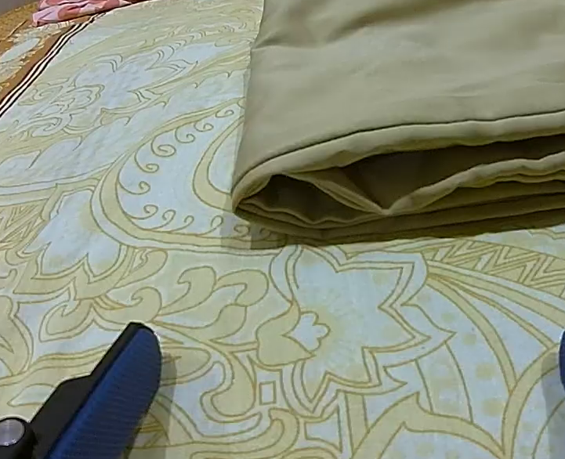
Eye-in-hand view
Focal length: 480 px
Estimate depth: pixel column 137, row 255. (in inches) approximately 5.9 inches
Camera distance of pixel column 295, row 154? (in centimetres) approximately 13.1 centimetres
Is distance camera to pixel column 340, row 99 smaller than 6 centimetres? no
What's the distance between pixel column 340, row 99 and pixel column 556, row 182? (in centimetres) approximately 7.6 centimetres
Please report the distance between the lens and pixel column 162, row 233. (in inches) approximately 6.1 inches
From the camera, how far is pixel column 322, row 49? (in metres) approximately 0.215 metres
